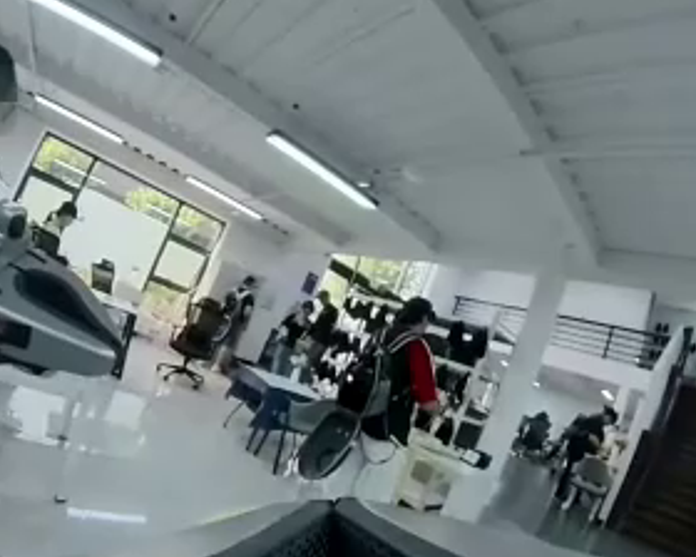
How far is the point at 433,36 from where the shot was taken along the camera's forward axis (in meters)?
1.843

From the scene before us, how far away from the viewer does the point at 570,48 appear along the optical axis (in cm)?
153.5

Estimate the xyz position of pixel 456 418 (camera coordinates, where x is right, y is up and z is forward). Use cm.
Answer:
(93.3, -119.7, 301.6)

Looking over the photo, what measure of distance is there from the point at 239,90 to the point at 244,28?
65.5cm

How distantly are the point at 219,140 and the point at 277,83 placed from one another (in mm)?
1585

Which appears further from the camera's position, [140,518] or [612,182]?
[612,182]

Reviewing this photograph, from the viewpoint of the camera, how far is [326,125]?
3.166m

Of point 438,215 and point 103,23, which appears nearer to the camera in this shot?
point 103,23

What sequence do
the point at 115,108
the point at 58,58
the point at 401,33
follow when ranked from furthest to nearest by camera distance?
the point at 115,108
the point at 58,58
the point at 401,33

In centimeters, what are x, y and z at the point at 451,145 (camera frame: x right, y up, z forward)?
(77.9, 101.8, 275.4)

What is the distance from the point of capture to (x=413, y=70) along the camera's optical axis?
85.20 inches

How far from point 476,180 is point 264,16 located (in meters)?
2.012

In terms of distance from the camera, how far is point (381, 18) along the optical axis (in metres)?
1.858

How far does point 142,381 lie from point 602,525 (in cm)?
566.6

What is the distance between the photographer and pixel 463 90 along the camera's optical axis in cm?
215.2

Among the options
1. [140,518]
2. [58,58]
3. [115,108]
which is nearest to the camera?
[140,518]

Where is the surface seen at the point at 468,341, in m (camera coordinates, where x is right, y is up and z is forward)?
(1.064, -0.550, 3.188)

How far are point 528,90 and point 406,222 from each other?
2.318 meters

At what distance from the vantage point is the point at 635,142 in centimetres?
184.7

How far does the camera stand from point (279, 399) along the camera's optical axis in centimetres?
316.0

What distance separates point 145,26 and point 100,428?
301.3 cm

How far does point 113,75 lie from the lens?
3.284 meters

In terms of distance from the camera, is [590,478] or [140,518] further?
[590,478]
